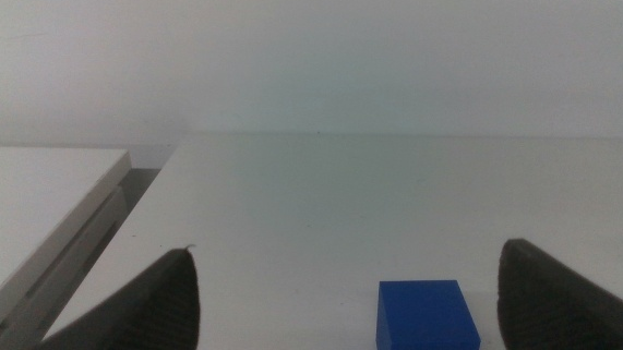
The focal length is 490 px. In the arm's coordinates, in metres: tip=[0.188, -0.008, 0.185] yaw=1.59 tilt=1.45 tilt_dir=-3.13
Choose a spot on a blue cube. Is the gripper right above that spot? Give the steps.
Blue cube: at (427, 314)
Where the gripper would land: below the image
Gap right in the image ≈ 0.059 m
Gap up in the image ≈ 0.123 m
Image right, in the arm's axes = (cos(yaw), sin(yaw)) = (cos(1.59), sin(1.59)) = (-0.019, 1.000)
Image up, in the arm's axes = (-sin(yaw), cos(yaw)) = (-1.000, -0.019)
Move = gap right × image right + gap up × image up = 0.059 × (-0.019, 1.000) + 0.123 × (-1.000, -0.019) = (-0.124, 0.057) m
Goal = tip + move = (0.188, -0.008) + (-0.124, 0.057) = (0.064, 0.049) m
Distance to move = √((-0.124)² + 0.057²) = 0.136 m
Lined up (within 0.02 m)? 0.136 ≥ 0.02, so no
